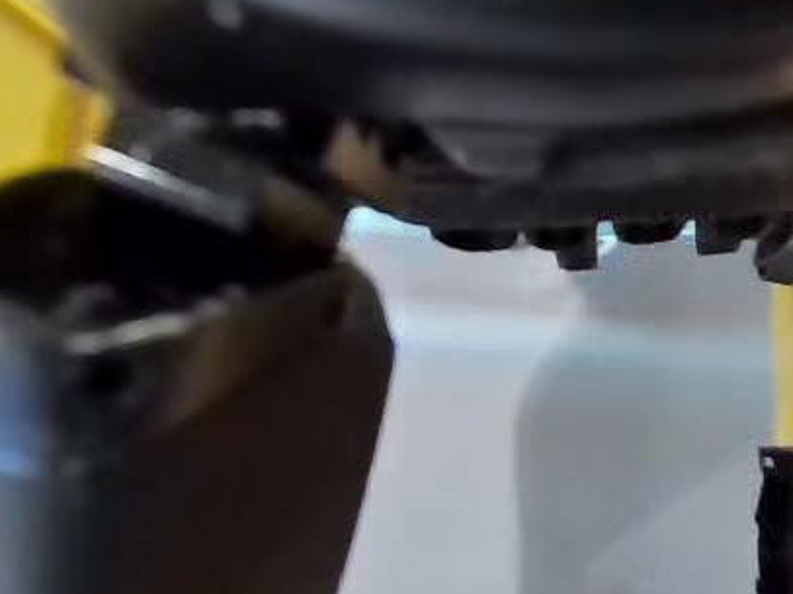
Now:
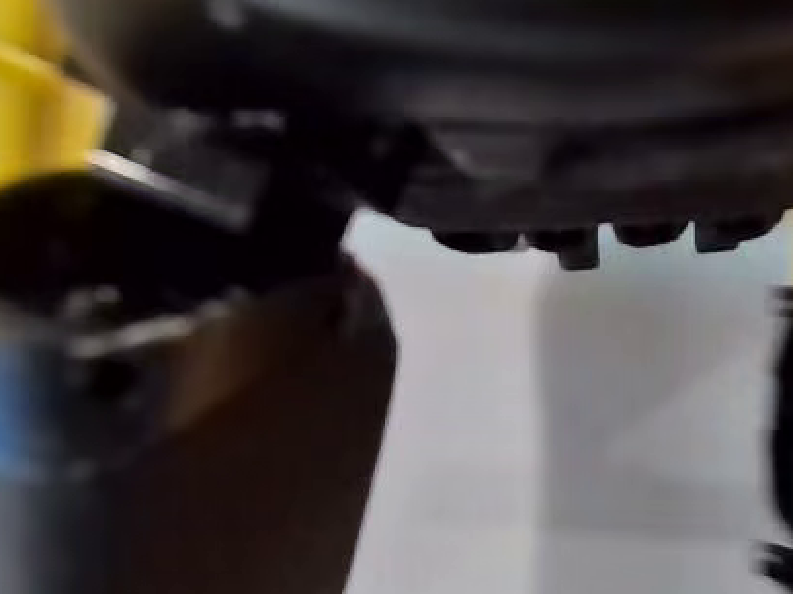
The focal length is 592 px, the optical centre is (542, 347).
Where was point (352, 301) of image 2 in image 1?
on the gripper
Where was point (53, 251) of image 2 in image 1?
on the gripper
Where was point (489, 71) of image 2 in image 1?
on the gripper
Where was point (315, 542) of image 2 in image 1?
on the gripper
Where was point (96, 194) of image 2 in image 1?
on the gripper
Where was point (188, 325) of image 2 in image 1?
on the gripper
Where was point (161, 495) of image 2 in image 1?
on the gripper
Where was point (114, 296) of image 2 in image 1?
on the gripper
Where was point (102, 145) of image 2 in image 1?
on the gripper
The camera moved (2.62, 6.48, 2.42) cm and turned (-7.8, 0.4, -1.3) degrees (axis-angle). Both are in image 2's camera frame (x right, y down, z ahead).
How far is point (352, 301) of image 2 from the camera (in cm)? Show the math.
In image 1: it moves with the camera, so can't triangulate
Depth by eye ≈ 6.3 cm
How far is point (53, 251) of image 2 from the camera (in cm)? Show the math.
In image 1: it moves with the camera, so can't triangulate
Depth by eye ≈ 4.6 cm
